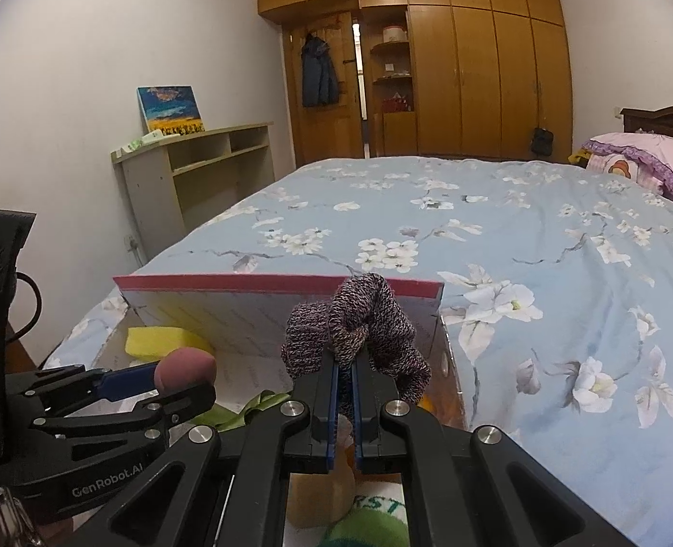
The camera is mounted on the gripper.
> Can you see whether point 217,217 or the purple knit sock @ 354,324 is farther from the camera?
Point 217,217
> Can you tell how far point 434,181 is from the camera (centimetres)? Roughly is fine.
78 centimetres
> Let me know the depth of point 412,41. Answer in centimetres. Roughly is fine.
202 centimetres
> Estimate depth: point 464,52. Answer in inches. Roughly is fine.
76 inches
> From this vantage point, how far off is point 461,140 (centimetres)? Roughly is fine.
239 centimetres
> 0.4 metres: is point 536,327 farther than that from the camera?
No
